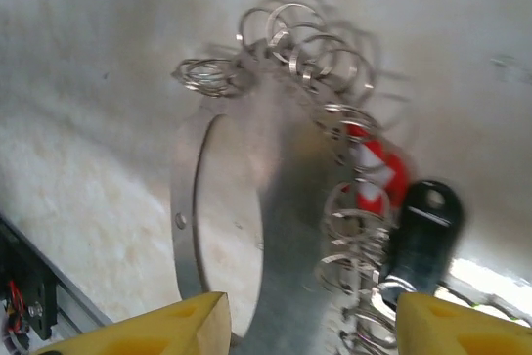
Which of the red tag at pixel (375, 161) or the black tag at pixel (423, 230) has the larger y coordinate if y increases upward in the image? the red tag
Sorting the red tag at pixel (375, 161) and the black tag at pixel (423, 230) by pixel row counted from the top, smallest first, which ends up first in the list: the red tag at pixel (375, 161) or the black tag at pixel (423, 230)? the red tag
